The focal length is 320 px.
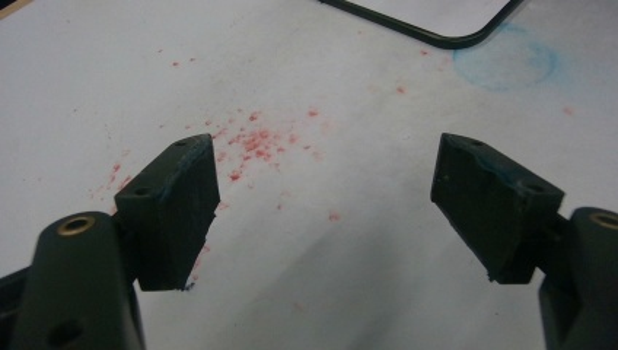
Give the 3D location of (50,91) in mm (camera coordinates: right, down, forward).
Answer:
(-185, -60, 224)

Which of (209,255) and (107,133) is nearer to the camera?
(209,255)

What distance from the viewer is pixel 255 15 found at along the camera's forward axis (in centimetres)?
21.8

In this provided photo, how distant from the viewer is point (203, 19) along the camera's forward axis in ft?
0.756

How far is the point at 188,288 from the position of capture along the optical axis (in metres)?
0.129

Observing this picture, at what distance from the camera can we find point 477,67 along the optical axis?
155mm

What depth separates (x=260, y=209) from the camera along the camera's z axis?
14.1 centimetres

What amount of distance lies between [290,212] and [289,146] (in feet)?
0.115

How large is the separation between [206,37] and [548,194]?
0.715ft

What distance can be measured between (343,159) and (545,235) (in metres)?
0.085

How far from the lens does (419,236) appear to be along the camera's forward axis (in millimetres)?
120

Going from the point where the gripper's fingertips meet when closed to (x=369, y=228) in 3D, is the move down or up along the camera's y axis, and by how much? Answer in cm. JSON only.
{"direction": "down", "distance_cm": 2.6}

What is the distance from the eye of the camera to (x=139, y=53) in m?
0.225

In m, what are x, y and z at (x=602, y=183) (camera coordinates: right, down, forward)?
(0.109, 0.003, 0.117)

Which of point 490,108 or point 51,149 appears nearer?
point 490,108

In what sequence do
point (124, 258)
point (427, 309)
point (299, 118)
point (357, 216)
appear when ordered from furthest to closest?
point (299, 118), point (357, 216), point (427, 309), point (124, 258)

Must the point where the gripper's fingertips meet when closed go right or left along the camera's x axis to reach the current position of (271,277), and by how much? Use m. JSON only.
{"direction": "left", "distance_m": 0.019}

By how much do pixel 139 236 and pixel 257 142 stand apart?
0.093 metres

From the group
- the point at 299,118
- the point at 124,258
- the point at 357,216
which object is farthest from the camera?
the point at 299,118

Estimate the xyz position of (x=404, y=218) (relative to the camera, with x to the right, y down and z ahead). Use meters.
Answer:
(0.038, 0.017, 0.125)

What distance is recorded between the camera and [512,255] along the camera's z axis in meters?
0.075

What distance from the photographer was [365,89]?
16.3 centimetres

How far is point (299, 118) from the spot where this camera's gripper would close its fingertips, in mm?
60

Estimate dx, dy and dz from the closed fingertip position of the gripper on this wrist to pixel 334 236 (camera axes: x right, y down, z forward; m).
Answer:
(0.005, 0.029, 0.020)

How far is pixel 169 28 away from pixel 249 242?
0.188 meters

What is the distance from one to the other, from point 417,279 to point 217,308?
3.00 inches

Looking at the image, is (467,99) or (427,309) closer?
(427,309)
